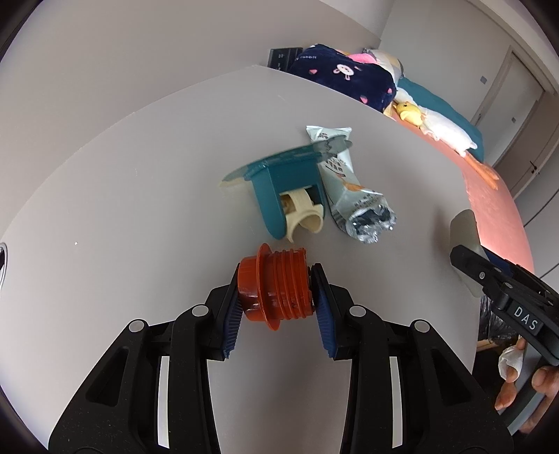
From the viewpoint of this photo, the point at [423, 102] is 120.8 cm away.
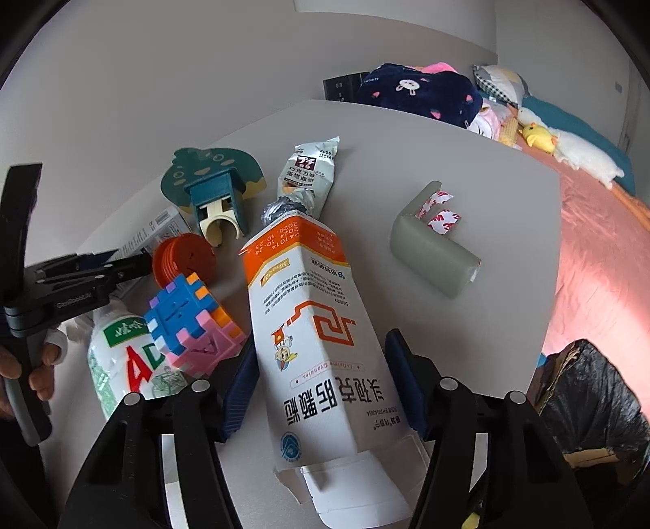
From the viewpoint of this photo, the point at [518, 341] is 11.0 cm away.
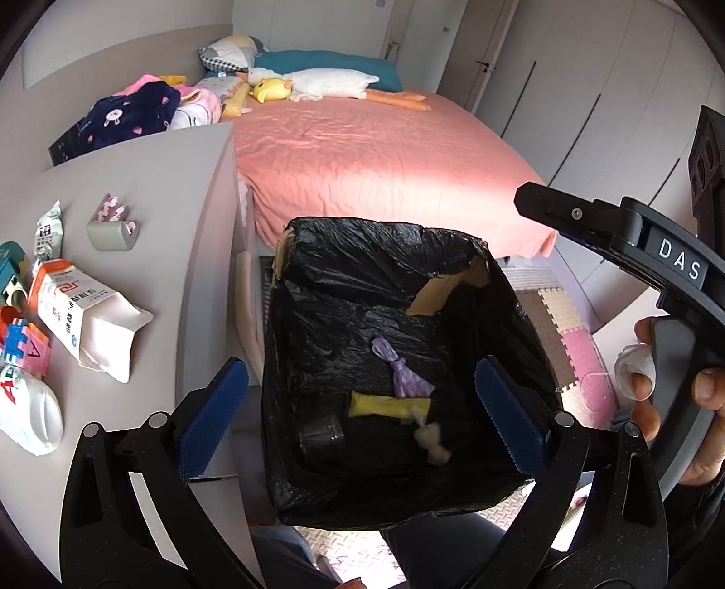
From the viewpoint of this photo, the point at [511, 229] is 116.0 cm away.
